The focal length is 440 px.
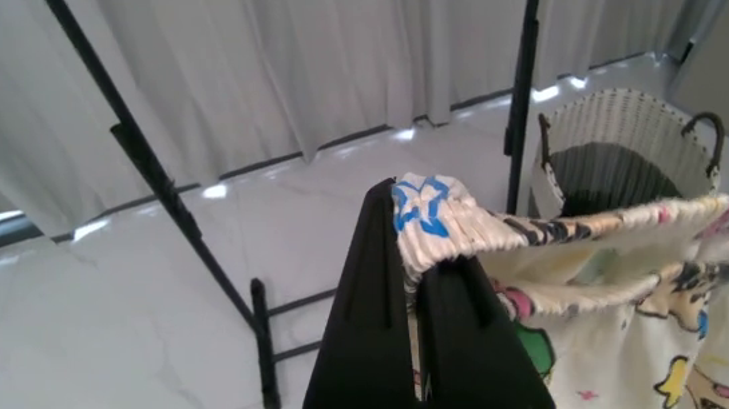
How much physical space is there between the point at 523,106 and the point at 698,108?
117.7 cm

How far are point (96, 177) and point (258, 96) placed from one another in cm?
65.0

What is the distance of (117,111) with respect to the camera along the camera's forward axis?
661mm

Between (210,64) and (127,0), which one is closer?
(127,0)

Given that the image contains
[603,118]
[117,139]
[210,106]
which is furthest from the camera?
[210,106]

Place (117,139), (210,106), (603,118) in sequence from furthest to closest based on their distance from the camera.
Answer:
(210,106) → (603,118) → (117,139)

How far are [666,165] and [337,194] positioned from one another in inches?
38.45

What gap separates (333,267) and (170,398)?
1.836 ft

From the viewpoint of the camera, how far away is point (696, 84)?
5.109 feet

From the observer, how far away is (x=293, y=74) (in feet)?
4.960

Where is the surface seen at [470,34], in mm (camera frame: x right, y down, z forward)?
(393, -631, 1598)

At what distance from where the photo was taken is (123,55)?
4.233 feet

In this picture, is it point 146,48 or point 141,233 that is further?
point 141,233

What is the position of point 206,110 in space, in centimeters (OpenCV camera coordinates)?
(-55.0, -32.9, 151.4)

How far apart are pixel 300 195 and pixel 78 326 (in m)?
0.804

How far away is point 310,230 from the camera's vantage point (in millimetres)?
1457

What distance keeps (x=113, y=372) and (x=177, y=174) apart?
712mm

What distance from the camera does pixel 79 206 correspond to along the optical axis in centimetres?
155.5

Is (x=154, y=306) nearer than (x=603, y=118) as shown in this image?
No

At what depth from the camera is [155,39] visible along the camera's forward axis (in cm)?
130.3

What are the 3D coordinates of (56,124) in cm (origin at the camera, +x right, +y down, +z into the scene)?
(-98.5, -25.5, 137.6)

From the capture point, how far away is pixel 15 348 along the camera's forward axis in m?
1.270

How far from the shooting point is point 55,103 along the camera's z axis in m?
1.331
